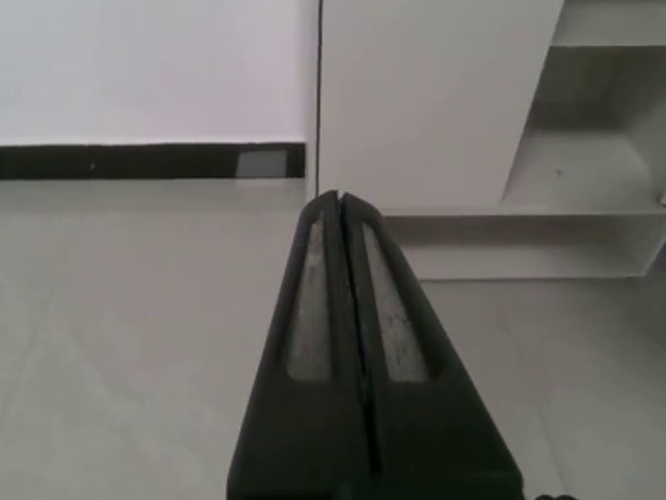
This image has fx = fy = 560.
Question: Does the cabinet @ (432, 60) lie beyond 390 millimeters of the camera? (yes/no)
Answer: yes

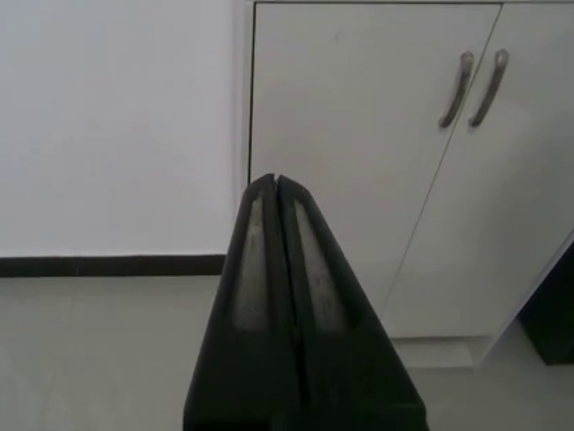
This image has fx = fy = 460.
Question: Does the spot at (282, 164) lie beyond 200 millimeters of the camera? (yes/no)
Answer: yes

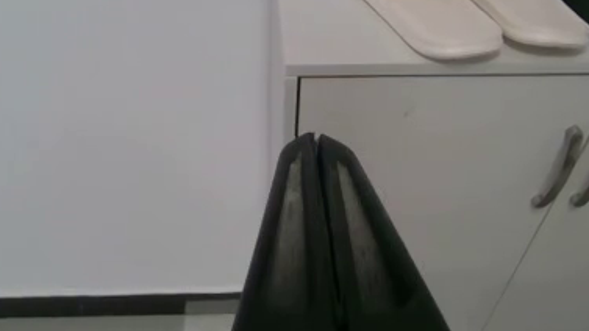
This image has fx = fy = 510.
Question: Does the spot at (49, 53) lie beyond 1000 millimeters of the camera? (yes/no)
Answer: no

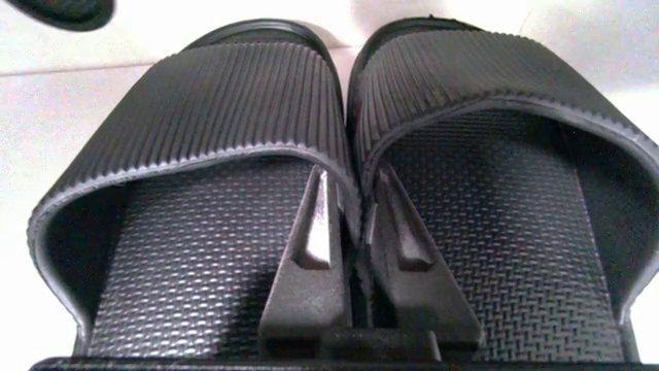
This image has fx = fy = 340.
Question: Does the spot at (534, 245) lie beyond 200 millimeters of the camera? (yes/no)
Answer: no

